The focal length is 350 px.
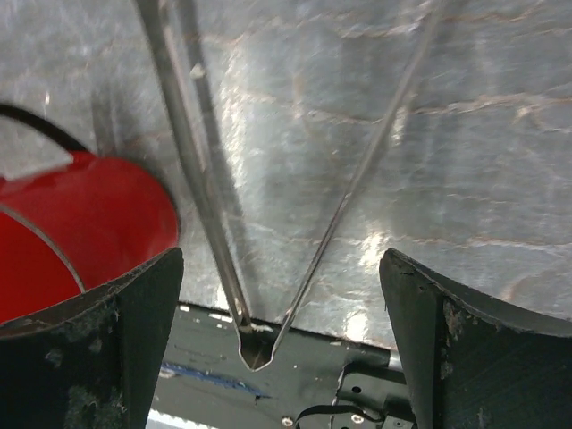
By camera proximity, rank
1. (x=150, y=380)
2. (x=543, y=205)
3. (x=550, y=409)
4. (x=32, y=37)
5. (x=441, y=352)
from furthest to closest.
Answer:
(x=32, y=37), (x=543, y=205), (x=150, y=380), (x=441, y=352), (x=550, y=409)

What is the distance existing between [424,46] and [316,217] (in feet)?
0.324

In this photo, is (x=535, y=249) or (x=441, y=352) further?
(x=535, y=249)

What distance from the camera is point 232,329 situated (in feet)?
0.796

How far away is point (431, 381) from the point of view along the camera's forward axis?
0.331ft

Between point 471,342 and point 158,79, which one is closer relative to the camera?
point 471,342

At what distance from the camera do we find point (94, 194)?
6.80 inches

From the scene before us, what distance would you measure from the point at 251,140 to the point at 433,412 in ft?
0.478

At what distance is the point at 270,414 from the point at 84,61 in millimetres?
266

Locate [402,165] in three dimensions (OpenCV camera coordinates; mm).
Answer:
(60, -26, 178)

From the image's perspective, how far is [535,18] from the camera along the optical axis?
14.5 centimetres

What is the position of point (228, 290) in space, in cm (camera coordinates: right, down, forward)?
(-3.7, 4.9, 23.0)

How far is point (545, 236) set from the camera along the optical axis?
0.581 feet

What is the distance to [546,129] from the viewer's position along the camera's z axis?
0.159 meters

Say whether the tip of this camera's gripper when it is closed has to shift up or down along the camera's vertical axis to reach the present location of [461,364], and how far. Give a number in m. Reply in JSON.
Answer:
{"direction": "down", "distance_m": 0.018}

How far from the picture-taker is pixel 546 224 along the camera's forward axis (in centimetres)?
17.5

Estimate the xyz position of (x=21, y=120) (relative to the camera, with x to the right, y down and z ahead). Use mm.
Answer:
(-162, -59, 214)

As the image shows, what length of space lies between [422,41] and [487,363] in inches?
5.46

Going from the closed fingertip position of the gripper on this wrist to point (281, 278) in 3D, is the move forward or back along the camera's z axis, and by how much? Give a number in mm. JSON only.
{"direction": "forward", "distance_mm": 70}

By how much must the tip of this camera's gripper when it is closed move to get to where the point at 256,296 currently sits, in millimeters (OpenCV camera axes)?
(-16, 35, 80)

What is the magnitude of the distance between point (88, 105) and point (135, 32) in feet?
0.171

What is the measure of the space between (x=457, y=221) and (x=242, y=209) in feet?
0.388

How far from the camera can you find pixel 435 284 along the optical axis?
0.334 ft

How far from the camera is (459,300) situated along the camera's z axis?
0.293ft

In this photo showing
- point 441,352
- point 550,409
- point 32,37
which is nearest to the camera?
point 550,409

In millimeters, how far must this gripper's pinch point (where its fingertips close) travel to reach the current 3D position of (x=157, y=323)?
54

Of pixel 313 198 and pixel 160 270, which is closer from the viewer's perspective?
pixel 160 270
